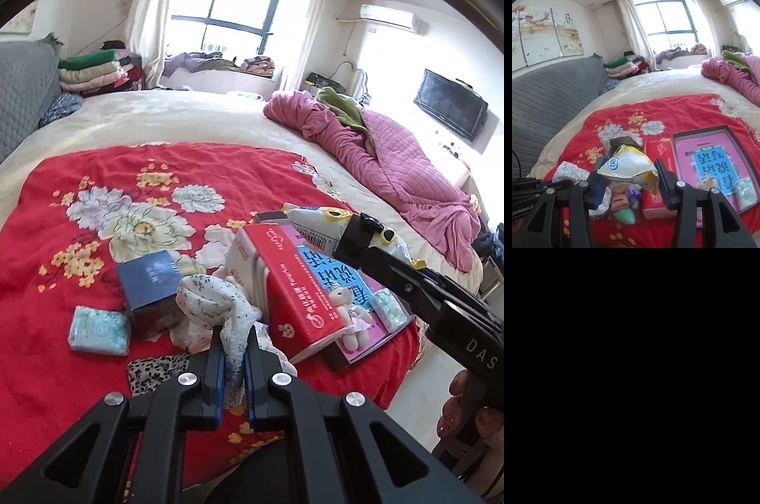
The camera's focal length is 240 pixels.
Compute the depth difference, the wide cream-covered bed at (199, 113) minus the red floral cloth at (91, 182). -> It's 22.2 inches deeper.
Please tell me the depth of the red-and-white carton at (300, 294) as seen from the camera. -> The depth is 10.3 inches.
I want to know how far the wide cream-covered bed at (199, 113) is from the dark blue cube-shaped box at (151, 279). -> Close to 41.0 inches.
